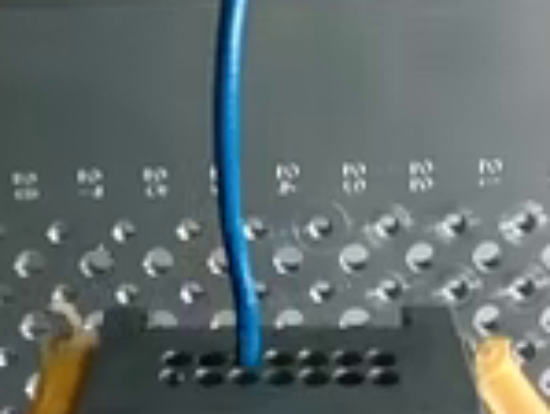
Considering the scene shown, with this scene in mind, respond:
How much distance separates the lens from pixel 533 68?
1.054 ft

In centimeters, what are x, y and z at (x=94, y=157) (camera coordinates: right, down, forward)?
(-5.4, -1.5, 33.4)

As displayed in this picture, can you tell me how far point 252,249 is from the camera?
0.337 meters

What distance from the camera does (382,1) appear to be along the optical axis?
12.58 inches

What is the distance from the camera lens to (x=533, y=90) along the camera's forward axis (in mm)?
322

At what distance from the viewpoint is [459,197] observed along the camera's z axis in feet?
1.084

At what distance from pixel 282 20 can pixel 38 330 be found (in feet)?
0.401

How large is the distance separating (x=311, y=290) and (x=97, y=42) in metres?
0.098

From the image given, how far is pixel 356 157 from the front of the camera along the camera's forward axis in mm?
329

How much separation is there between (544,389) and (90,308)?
0.142 m

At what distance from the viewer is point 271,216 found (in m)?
0.334

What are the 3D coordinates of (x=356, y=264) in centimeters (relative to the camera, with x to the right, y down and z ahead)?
(2.5, 1.8, 33.9)

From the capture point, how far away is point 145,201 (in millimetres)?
336

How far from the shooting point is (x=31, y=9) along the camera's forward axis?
1.068 feet

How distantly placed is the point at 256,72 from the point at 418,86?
4.8cm

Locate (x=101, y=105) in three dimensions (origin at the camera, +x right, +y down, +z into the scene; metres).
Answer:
(-0.052, -0.030, 0.330)
